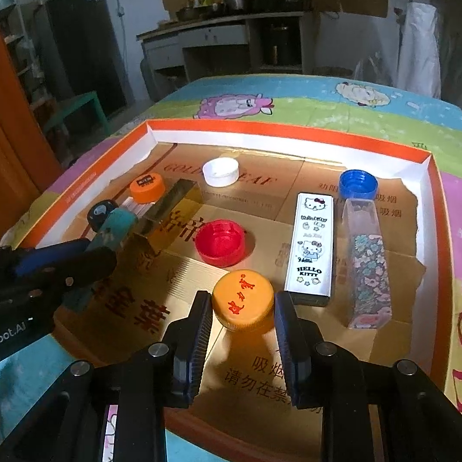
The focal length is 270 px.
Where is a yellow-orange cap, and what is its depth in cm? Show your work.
Pixel: (243, 295)
Edges: (219, 321), (263, 276)
Size in the image = sqrt((263 - 219)^2 + (321 - 276)^2) = 63 px
True size ≈ 2.9 cm
Distance = focal length * true size / size in the image = 270 * 2.9 / 63 = 12.4 cm
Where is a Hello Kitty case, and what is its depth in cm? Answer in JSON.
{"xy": [310, 262], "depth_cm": 14.4}
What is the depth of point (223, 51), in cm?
151.5
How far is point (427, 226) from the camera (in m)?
0.154
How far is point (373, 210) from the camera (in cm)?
15.3
